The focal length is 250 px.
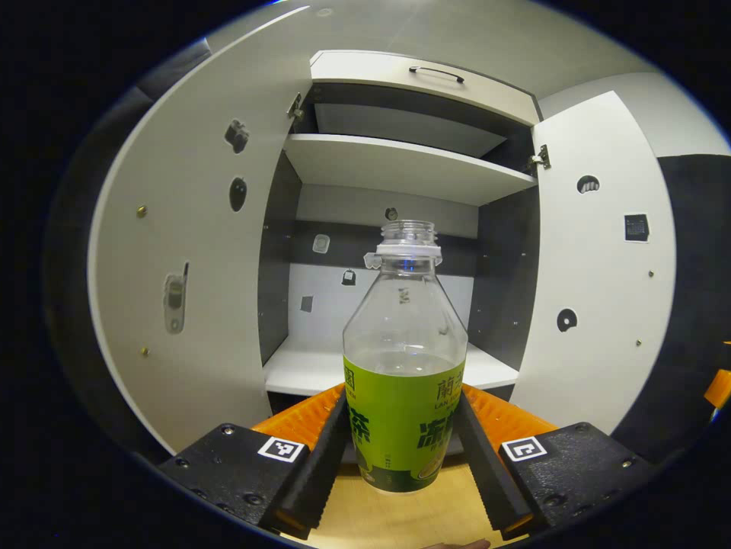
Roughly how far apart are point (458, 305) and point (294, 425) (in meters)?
0.614

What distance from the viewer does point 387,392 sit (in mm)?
91

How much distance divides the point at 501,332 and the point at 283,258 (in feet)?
1.695

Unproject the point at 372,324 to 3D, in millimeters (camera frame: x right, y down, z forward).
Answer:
(3, 24, 103)

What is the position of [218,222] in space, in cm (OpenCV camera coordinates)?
(-14.0, -5.4, 19.4)

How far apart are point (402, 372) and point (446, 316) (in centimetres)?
3.5

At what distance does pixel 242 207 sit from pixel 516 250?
0.498 meters

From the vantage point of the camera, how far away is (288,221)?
0.507 meters

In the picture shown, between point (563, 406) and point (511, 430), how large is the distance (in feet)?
1.019

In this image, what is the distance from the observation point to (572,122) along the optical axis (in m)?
0.222

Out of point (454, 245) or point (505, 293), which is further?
point (454, 245)

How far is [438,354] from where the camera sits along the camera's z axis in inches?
3.69

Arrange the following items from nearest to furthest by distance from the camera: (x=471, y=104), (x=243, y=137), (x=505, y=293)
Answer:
(x=243, y=137), (x=471, y=104), (x=505, y=293)

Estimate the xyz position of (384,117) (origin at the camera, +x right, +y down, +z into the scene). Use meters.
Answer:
(0.028, -0.419, 0.460)

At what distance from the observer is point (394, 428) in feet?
0.304

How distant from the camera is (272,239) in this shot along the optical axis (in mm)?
421

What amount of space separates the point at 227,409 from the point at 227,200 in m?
0.242

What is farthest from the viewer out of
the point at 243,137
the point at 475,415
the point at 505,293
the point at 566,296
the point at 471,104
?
the point at 505,293

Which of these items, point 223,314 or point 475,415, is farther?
point 223,314

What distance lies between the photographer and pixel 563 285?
28.5cm

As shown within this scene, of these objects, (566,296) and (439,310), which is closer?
(439,310)

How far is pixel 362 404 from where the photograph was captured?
0.329 feet

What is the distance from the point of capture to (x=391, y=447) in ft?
0.310
